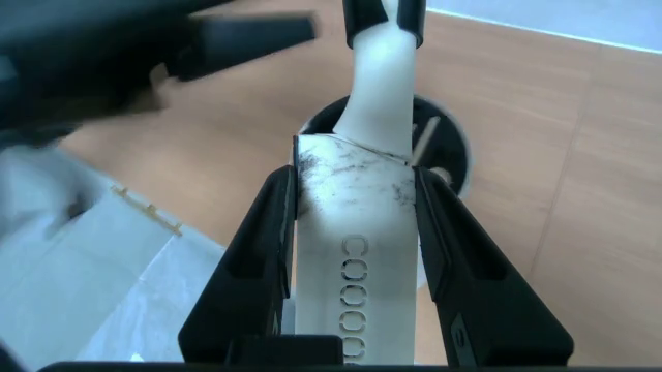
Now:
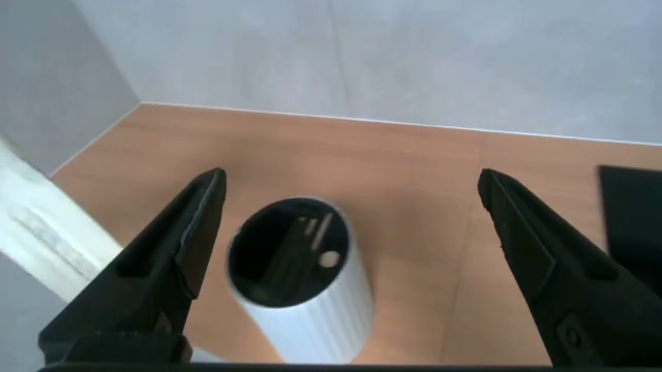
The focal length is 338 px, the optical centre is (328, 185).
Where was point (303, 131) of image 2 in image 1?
hidden
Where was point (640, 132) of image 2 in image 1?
out of view
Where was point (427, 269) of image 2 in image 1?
[509, 202]
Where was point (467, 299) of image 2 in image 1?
[555, 243]
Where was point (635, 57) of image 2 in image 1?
out of view
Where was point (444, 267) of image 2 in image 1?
[530, 202]
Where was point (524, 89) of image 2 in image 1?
out of view
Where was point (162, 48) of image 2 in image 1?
out of view
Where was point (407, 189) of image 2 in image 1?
[491, 104]
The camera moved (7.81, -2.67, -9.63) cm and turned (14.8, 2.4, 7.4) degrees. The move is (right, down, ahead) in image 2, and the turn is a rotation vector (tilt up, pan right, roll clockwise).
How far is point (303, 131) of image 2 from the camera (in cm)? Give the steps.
Same point in image 1: hidden, so can't triangulate
Estimated depth ≈ 90.5 cm
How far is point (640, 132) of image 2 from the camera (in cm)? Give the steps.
Same point in image 1: out of view, so can't triangulate
Estimated depth ≈ 64.6 cm
